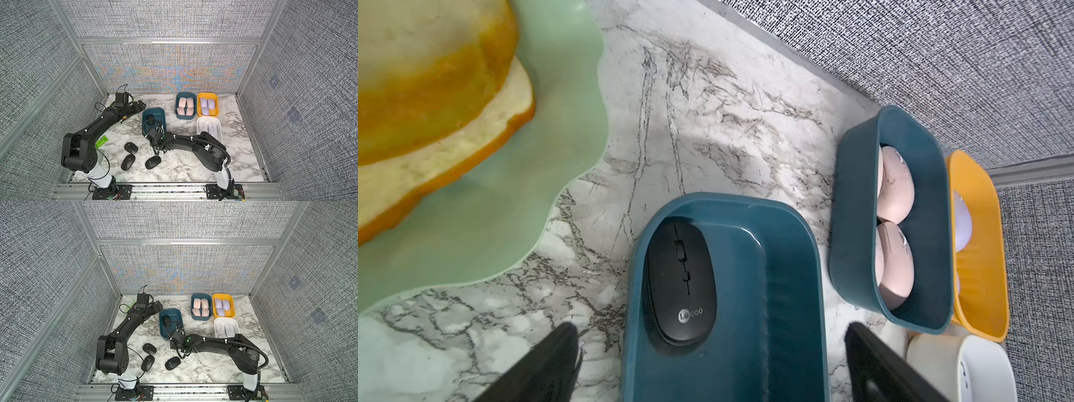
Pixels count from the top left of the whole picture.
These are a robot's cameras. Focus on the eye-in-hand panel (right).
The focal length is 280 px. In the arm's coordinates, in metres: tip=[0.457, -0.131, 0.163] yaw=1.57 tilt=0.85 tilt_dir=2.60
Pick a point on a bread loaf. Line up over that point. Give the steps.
Bread loaf: at (401, 70)
Spot straight below the gripper: (634, 297)
Error right in the image ≈ -0.111 m
Error up in the image ≈ 0.097 m
Image right, in the arm's axes = (cos(yaw), sin(yaw)) = (cos(1.57), sin(1.57)) = (0.001, 1.000)
Image up, in the arm's axes = (-sin(yaw), cos(yaw)) = (-1.000, 0.001)
Move = error right · image right + error up · image up = -0.111 · (0.001, 1.000) + 0.097 · (-1.000, 0.001) = (-0.097, -0.111) m
New position = tip + move = (0.457, -0.131) + (-0.097, -0.111) = (0.360, -0.242) m
Distance to move = √((-0.097)² + (-0.111)²) = 0.147 m
Already lined up (within 0.02 m)? 0.147 ≥ 0.02, so no
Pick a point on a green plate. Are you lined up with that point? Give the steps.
Green plate: at (556, 137)
Spot straight below the gripper: (634, 297)
Error right in the image ≈ -0.048 m
Error up in the image ≈ 0.096 m
Image right, in the arm's axes = (cos(yaw), sin(yaw)) = (cos(1.57), sin(1.57)) = (0.001, 1.000)
Image up, in the arm's axes = (-sin(yaw), cos(yaw)) = (-1.000, 0.001)
Move = error right · image right + error up · image up = -0.048 · (0.001, 1.000) + 0.096 · (-1.000, 0.001) = (-0.096, -0.048) m
New position = tip + move = (0.457, -0.131) + (-0.096, -0.048) = (0.361, -0.179) m
Distance to move = √((-0.096)² + (-0.048)²) = 0.107 m
Lined up (within 0.02 m)? 0.107 ≥ 0.02, so no
